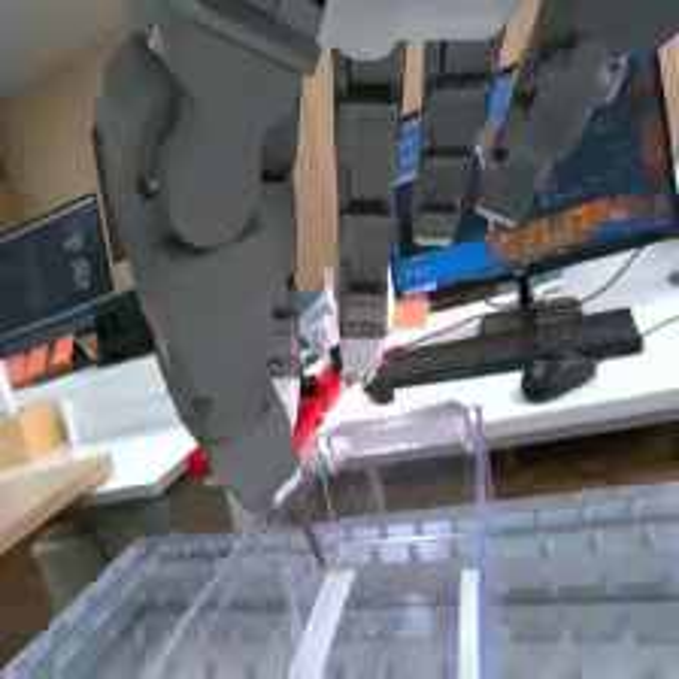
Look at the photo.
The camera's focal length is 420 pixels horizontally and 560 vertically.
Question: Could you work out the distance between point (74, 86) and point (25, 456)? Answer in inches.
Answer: 110.2in

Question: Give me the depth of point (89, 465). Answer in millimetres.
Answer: 806mm

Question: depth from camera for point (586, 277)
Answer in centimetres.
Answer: 103.5cm

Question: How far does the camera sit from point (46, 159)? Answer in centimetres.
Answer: 321.6cm

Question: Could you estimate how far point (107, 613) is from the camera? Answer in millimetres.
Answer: 289mm

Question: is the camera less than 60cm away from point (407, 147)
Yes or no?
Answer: no

